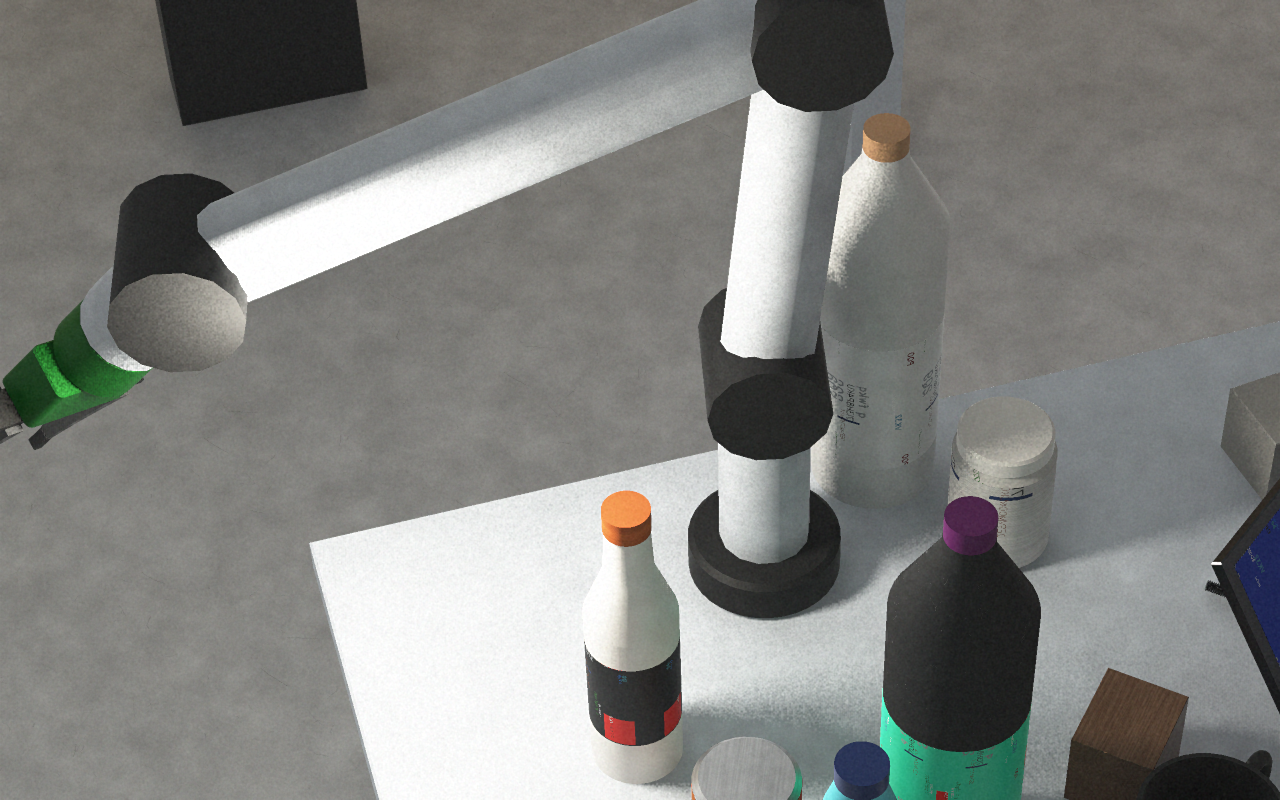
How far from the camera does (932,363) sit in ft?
6.32

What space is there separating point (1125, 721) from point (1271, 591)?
0.411 feet

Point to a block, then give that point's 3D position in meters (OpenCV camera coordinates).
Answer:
(1123, 738), at (0.302, 0.211, 1.779)

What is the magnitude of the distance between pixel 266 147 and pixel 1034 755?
1.97 meters

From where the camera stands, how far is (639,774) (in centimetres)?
183.4

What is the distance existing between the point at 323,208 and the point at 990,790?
1.711ft

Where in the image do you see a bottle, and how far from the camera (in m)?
(960, 665), 1.603 m

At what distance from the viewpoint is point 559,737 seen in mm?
1869

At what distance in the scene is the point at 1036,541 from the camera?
76.49 inches

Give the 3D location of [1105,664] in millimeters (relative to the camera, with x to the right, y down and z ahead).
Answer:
(310, 176, 1899)

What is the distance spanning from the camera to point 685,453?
320.0 centimetres

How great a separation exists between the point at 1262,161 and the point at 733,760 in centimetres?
201.9

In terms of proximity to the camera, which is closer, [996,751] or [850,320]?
[996,751]

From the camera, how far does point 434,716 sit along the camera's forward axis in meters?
1.89

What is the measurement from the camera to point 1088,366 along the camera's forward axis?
6.874 ft

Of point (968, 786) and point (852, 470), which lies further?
point (852, 470)

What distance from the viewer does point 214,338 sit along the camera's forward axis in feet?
5.42

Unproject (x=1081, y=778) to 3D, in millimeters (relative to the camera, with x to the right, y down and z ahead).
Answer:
(279, 239, 1801)

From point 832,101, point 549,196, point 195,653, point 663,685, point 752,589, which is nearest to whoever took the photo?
point 832,101
